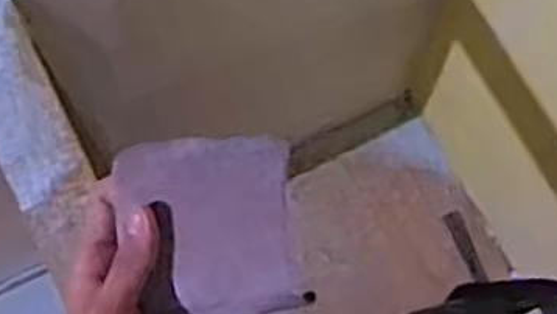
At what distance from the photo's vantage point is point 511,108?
52.20 inches

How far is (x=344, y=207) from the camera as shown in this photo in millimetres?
1713

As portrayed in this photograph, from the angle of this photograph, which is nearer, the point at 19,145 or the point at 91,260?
the point at 91,260

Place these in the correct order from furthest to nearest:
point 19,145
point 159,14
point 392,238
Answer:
1. point 392,238
2. point 159,14
3. point 19,145

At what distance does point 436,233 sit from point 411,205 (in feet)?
0.211

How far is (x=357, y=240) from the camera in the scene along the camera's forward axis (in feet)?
5.574

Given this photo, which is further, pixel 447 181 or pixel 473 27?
pixel 447 181

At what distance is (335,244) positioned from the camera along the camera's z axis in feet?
5.585

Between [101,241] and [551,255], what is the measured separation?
1.412 metres

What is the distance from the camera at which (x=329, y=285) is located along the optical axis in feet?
5.508

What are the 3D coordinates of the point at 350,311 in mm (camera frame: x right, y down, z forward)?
(122, 261, 1667)

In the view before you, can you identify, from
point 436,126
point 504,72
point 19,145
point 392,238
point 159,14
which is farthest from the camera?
point 436,126

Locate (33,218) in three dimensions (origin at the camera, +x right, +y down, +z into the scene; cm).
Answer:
(-18.7, 4.7, 76.9)

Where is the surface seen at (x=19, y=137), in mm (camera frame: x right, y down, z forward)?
(-204, -15, 792)

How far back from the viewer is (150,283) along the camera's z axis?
0.503m

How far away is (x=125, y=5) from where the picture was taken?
3.079 ft

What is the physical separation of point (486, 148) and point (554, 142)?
0.564 m

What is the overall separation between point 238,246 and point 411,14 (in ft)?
2.636

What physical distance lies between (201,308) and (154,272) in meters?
0.030

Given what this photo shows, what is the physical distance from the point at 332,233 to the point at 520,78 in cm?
52.8

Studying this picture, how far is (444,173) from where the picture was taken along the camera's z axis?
5.692 feet

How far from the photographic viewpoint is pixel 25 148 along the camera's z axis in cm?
78.8

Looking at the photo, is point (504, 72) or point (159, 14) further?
point (504, 72)
